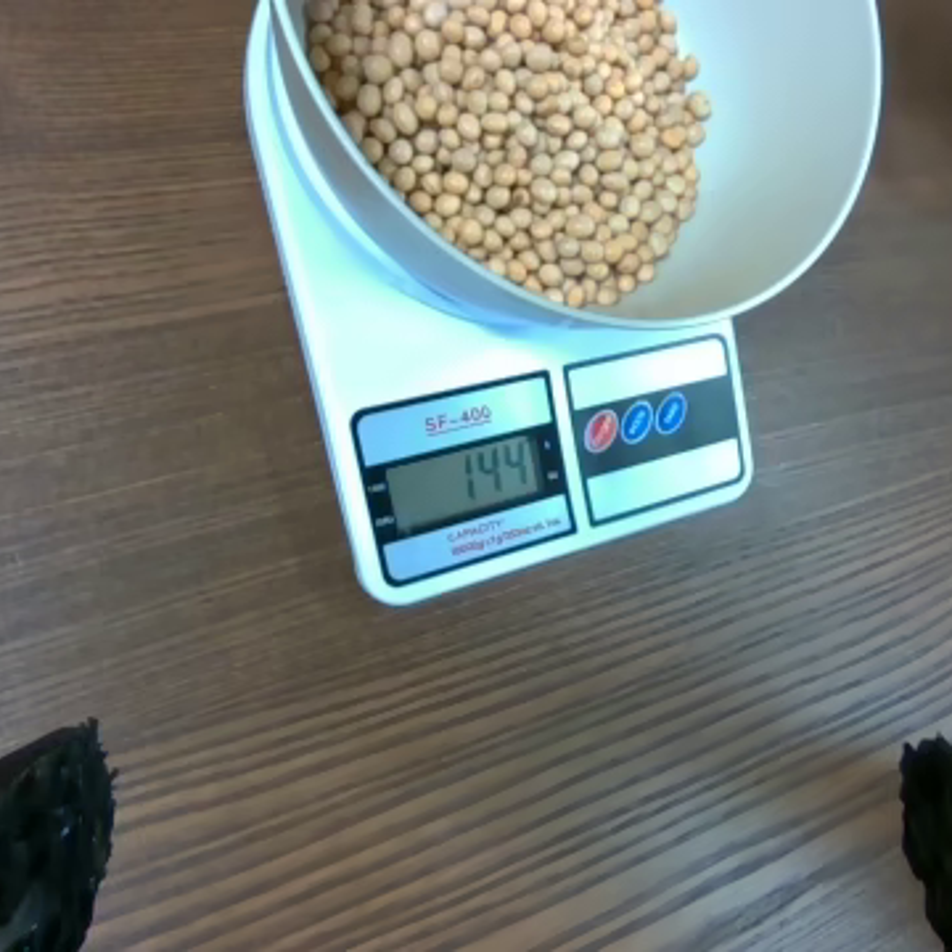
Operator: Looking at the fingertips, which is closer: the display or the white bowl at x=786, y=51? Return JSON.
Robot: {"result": "display"}
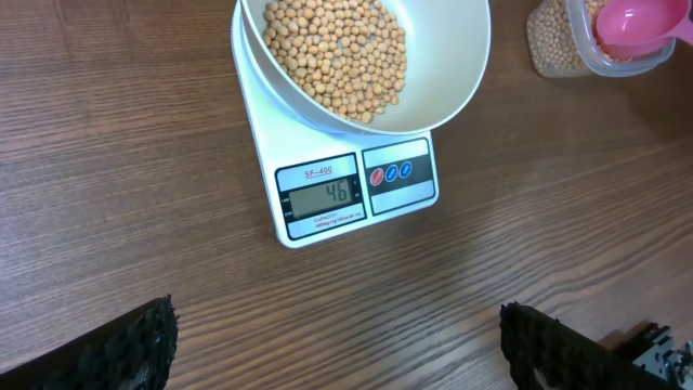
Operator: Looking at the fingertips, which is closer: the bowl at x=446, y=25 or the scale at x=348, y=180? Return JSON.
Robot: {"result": "scale"}
